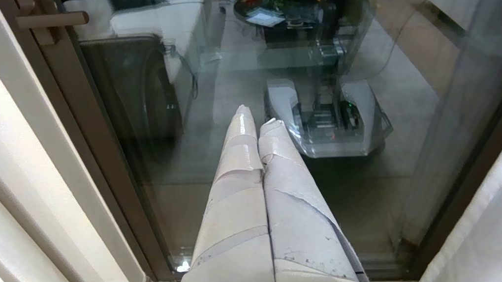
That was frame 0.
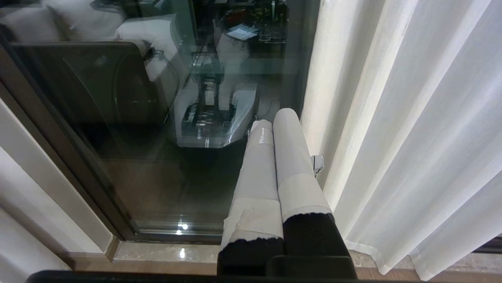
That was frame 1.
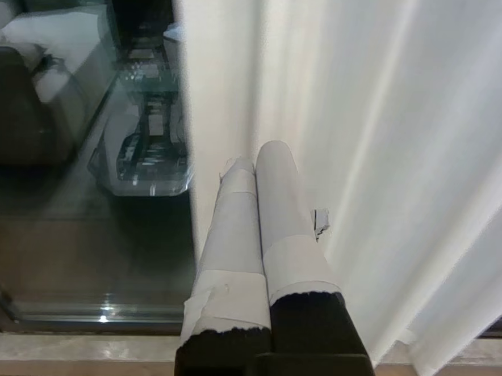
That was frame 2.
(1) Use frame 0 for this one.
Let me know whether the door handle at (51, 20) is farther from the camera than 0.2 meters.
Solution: yes
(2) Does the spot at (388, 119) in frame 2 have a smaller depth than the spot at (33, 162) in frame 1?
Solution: yes
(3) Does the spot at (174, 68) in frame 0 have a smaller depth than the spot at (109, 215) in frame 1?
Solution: yes
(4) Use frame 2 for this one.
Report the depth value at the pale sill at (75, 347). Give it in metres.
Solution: 1.071
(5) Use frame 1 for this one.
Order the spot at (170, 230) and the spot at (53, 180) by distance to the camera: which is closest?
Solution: spot at (53, 180)
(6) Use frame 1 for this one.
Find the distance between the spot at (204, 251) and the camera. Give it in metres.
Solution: 1.104
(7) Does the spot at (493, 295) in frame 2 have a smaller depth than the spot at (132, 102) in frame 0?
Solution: no
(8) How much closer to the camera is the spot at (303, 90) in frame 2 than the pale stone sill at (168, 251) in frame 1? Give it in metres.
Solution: 0.599
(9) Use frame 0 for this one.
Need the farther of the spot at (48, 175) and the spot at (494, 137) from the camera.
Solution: spot at (494, 137)
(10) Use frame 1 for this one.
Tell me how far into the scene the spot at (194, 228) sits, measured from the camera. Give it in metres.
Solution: 1.130
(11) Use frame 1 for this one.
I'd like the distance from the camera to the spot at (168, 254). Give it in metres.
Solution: 1.118
